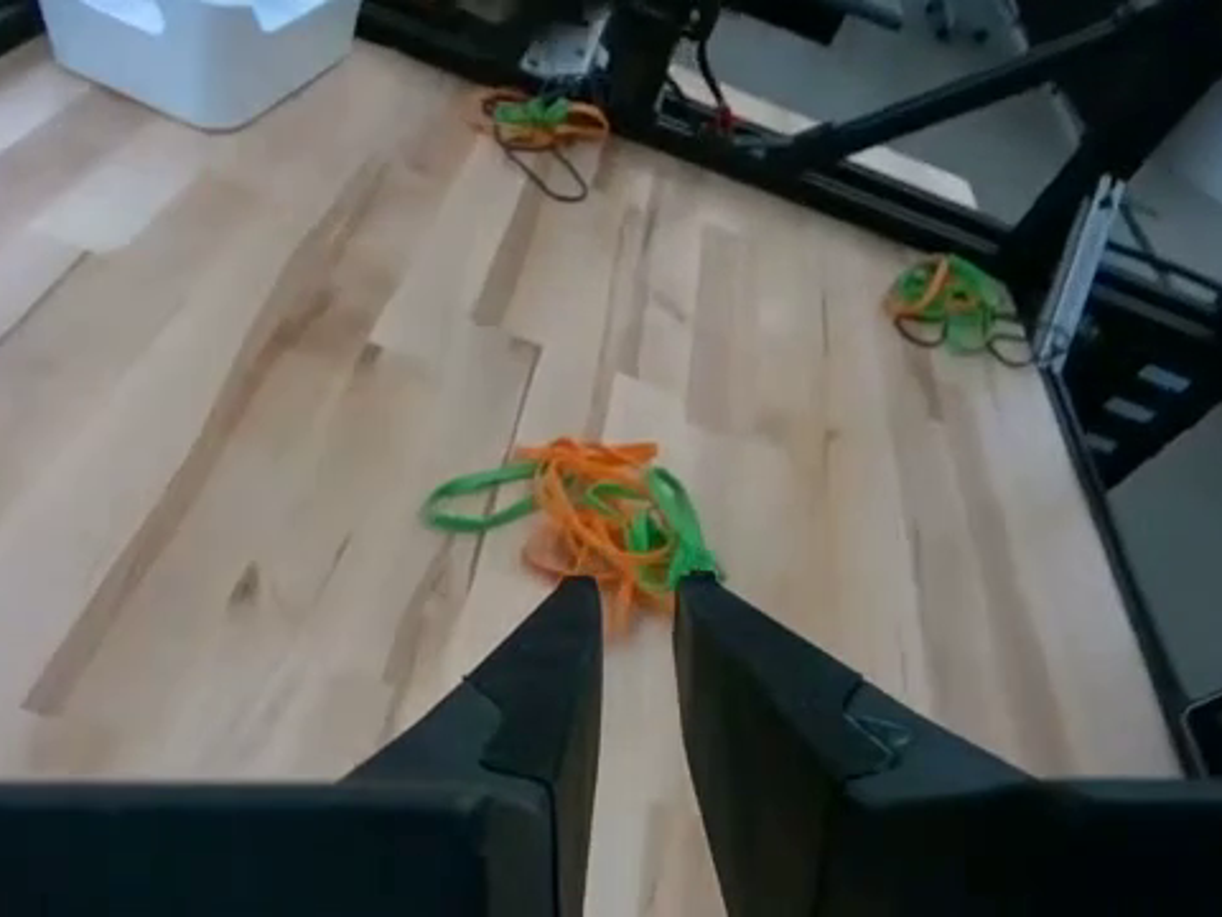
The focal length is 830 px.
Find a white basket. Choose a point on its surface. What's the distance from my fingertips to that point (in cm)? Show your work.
Where the fingertips would meet: pixel (640, 611), depth ≈ 11.0 cm
White basket: pixel (210, 59), depth ≈ 46.5 cm
Ahead = object depth − fingertip depth = 46.5 − 11.0 = 35.5 cm
Right of the fingertips ≈ -21.2 cm
Down from the fingertips ≈ -25.1 cm
Total distance = √(ahead² + right² + down²) = √(35.5² + (-21.2)² + (-25.1)²) = 48.4 cm
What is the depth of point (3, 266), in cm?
38.7
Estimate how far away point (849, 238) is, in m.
0.664
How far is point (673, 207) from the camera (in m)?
0.609
